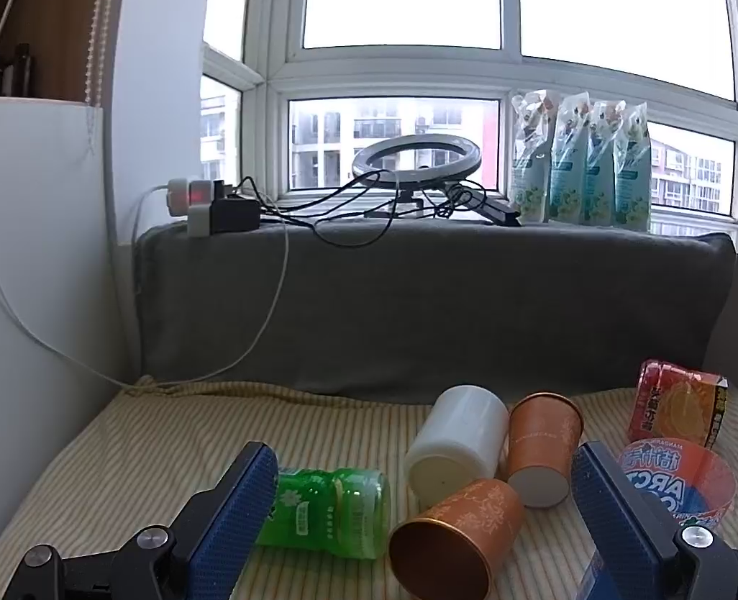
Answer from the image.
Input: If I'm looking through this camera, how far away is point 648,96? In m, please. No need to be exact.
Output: 1.11 m
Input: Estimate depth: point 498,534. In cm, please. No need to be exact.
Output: 23 cm
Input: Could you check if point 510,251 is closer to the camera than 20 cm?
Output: No
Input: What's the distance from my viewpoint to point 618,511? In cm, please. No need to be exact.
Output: 7 cm
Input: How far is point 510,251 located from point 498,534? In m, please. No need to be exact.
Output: 0.36 m
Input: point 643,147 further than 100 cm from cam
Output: No
